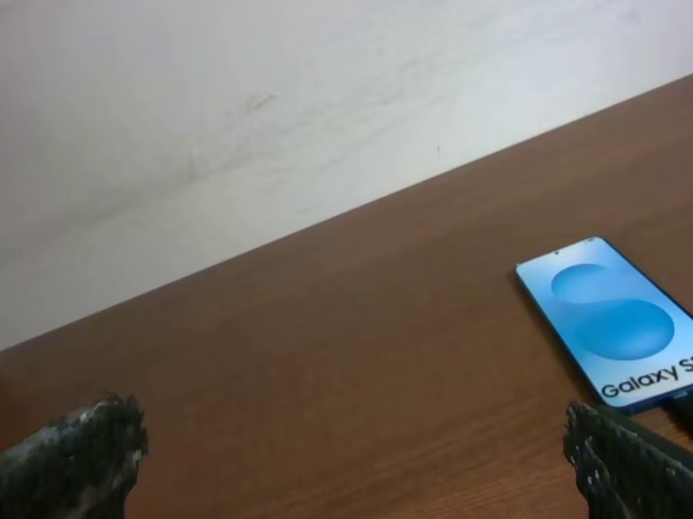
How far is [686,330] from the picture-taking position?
0.270 meters

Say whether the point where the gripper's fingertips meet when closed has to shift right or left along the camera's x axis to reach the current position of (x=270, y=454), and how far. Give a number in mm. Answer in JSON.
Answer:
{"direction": "left", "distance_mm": 56}

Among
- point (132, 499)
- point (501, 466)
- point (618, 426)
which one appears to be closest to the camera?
point (618, 426)

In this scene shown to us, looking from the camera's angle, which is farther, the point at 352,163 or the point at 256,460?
the point at 352,163

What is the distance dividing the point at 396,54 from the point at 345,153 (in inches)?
5.23

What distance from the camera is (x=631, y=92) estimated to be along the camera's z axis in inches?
23.08

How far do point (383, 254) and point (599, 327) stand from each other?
247 millimetres

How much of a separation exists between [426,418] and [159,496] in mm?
203

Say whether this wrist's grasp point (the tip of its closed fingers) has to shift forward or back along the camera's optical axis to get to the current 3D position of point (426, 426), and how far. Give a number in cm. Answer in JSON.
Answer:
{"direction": "forward", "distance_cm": 20.5}

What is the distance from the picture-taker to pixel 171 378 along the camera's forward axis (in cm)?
46.8

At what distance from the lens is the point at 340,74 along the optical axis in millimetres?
557

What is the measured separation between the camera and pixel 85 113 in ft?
1.846

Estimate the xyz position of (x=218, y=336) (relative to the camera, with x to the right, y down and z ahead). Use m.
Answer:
(-0.134, 0.081, 0.498)

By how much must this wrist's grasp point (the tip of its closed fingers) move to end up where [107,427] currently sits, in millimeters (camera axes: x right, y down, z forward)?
(-46, -3, -9)

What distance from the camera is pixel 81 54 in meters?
0.535

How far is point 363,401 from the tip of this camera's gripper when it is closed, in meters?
0.255

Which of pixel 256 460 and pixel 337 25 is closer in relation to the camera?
pixel 256 460

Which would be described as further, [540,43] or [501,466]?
[540,43]

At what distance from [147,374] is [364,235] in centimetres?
27.9

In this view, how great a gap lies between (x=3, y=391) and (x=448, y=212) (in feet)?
1.914

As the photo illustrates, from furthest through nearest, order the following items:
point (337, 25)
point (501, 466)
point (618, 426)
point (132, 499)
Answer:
1. point (337, 25)
2. point (132, 499)
3. point (501, 466)
4. point (618, 426)

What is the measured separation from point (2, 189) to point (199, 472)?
1.566 feet

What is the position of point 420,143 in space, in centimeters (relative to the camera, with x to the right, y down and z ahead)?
(9.6, -15.0, 60.2)

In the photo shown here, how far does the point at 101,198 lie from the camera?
2.001 ft

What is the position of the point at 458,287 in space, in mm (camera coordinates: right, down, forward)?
(98, 25, 407)

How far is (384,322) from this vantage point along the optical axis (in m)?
0.409

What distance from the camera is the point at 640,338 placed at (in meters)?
0.280
